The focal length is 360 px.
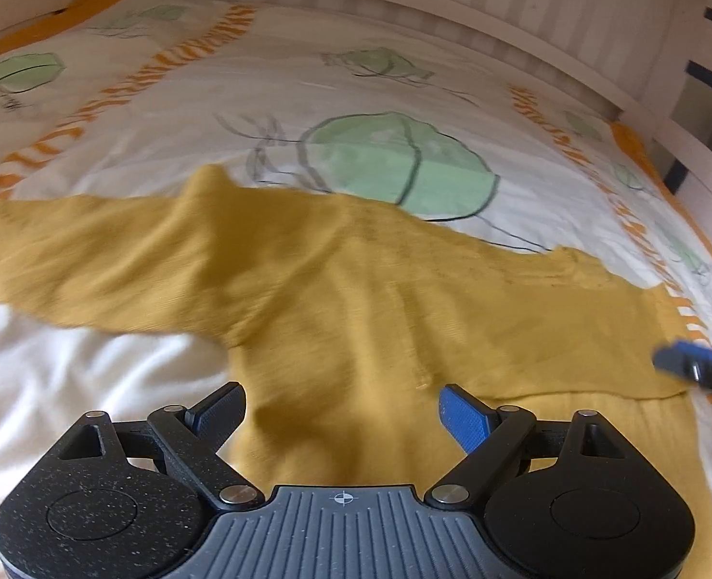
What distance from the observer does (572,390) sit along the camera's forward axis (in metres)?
0.209

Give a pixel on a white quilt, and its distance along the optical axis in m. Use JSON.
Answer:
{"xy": [395, 96], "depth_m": 0.566}

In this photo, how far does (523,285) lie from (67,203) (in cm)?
38.6

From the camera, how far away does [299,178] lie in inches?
12.46

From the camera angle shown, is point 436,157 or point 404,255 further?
point 436,157

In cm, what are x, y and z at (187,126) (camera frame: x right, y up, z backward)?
(-18.8, 18.6, -34.2)

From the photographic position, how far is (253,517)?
52mm

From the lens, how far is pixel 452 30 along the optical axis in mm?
887

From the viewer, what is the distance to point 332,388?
7.02 inches

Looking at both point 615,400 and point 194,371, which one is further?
point 615,400

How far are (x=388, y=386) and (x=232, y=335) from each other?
0.088m

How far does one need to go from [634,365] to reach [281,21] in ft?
3.478

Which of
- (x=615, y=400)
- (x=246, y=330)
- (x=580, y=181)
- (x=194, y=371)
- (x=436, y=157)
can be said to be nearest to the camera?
(x=194, y=371)

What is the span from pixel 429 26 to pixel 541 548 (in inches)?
48.39

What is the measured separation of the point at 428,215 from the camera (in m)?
0.330

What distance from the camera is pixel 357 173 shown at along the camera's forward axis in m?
0.351

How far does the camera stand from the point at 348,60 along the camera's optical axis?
69.4 cm

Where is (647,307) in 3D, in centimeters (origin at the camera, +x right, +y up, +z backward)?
(32.5, -1.5, -30.0)
